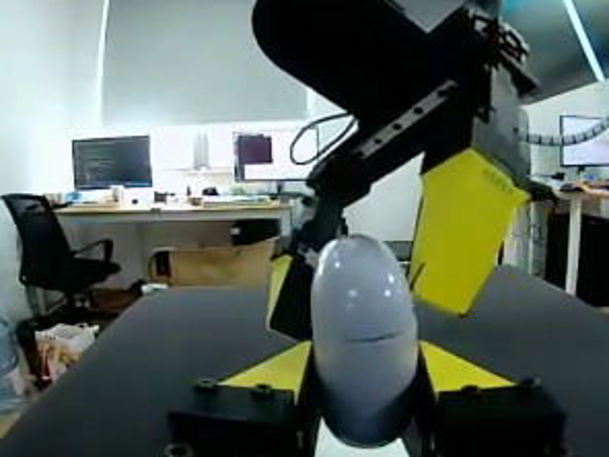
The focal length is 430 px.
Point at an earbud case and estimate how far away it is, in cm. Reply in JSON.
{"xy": [361, 336], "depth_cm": 9.0}
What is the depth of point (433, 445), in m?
0.08
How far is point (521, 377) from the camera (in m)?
0.37
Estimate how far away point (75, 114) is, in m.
2.56
